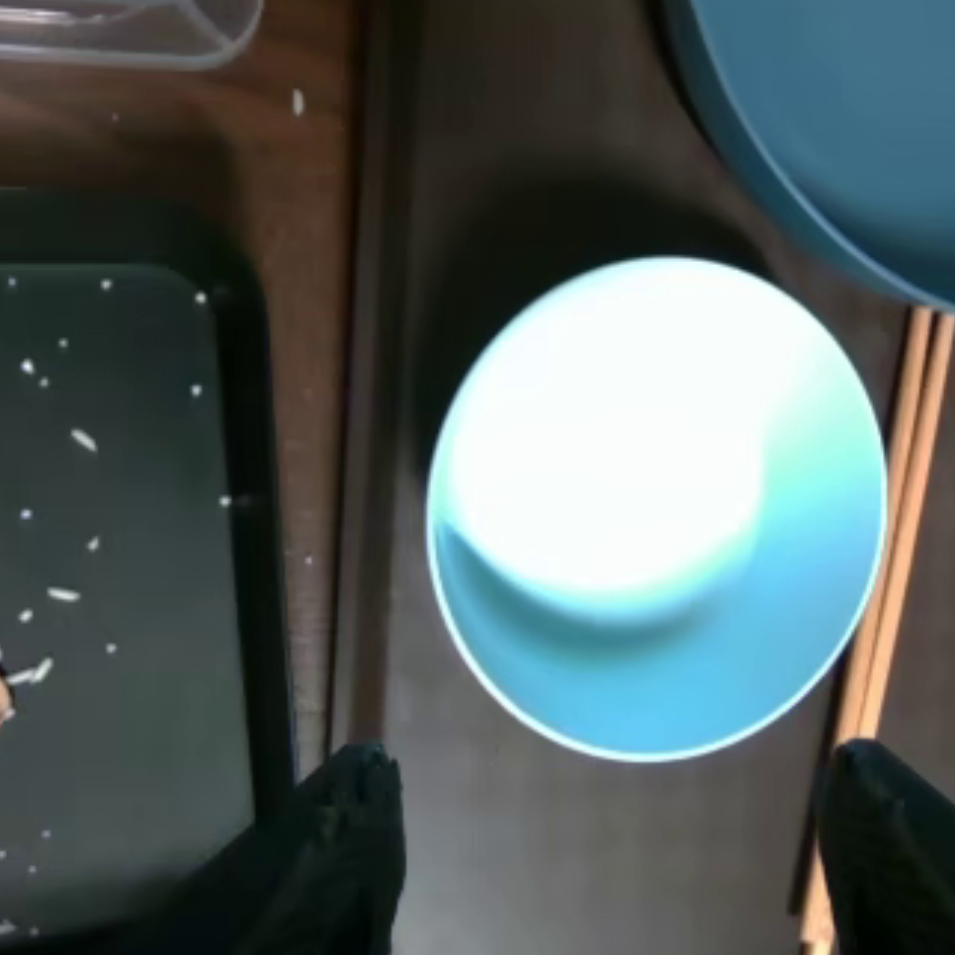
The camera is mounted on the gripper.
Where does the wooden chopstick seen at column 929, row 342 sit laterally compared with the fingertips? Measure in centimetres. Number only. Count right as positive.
10.5
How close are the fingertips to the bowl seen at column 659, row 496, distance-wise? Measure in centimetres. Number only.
18.1
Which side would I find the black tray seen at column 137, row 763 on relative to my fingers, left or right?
left
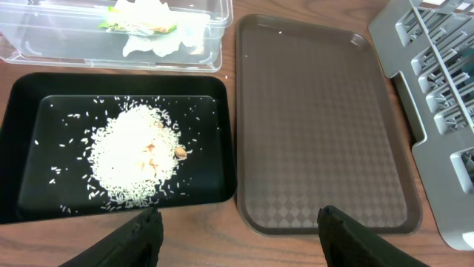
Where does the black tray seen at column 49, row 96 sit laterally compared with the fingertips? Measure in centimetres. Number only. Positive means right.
-26.9
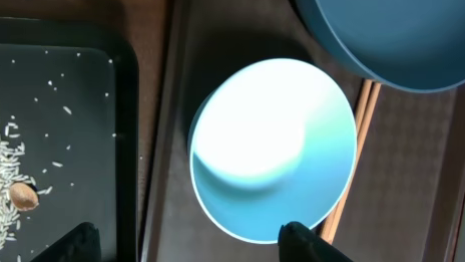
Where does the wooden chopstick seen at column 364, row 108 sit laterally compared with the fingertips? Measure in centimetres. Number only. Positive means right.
14.9
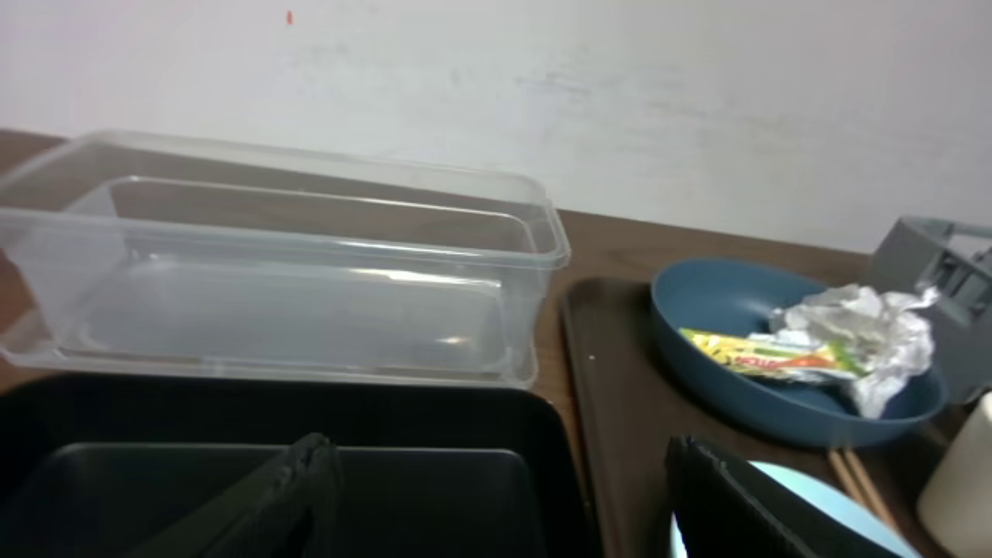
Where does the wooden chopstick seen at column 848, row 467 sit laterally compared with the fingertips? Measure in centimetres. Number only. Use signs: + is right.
22.9
